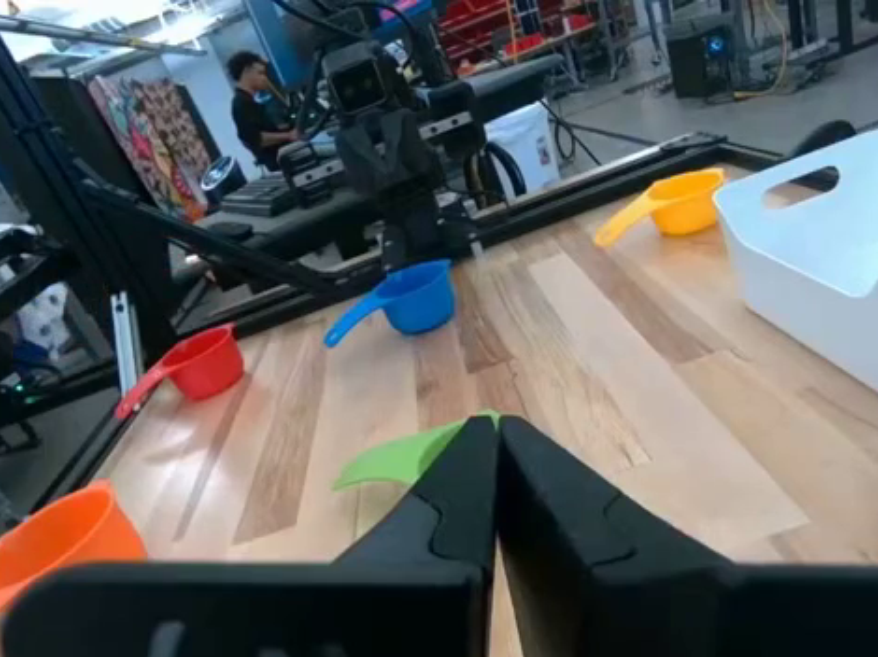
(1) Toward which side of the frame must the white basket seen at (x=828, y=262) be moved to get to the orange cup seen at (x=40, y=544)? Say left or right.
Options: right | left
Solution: left
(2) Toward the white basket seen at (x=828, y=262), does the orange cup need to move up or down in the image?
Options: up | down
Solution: up
